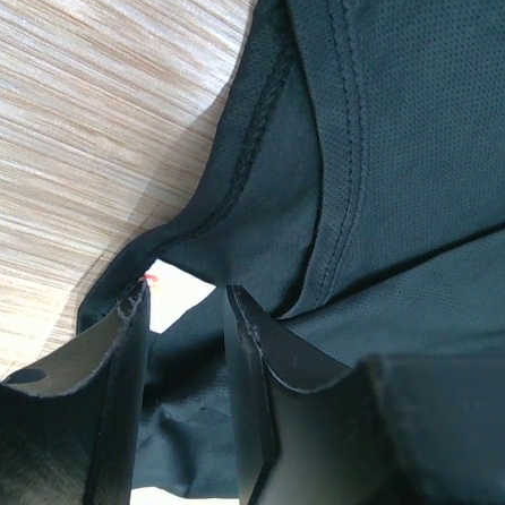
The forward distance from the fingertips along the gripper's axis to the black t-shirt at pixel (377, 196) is 1.8 cm.
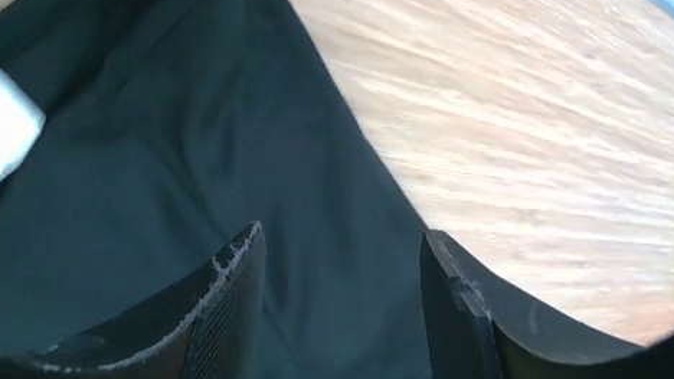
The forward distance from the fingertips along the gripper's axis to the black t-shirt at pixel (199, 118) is 6.9 cm.
